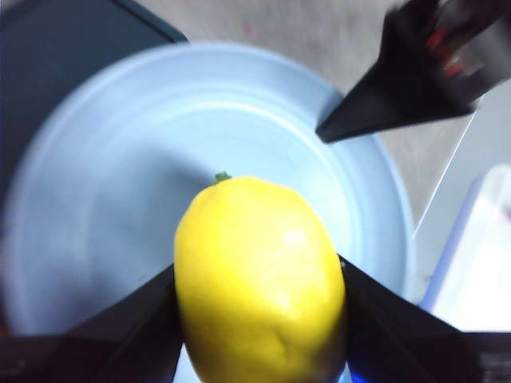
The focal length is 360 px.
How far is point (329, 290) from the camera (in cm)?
9.5
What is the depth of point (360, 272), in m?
0.113
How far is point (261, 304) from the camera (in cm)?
8.7
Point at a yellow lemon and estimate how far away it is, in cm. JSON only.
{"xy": [259, 282], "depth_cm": 8.8}
